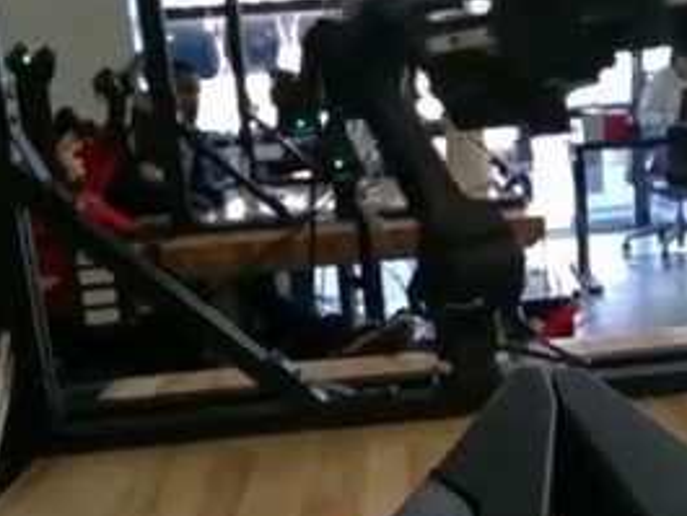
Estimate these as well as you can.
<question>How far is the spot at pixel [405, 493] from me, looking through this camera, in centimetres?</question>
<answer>57.5</answer>
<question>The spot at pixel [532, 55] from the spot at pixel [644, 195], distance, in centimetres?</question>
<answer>412.9</answer>
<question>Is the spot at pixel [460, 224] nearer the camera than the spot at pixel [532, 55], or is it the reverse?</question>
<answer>spot at pixel [532, 55]</answer>
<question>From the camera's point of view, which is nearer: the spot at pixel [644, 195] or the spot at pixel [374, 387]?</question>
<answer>spot at pixel [374, 387]</answer>
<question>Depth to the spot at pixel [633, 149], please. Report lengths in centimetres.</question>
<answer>410.3</answer>
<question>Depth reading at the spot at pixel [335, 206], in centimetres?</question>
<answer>181.9</answer>
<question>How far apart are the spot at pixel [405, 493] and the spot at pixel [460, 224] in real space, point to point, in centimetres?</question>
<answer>22.1</answer>
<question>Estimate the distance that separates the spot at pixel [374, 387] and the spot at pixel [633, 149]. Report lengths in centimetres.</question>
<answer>372.9</answer>
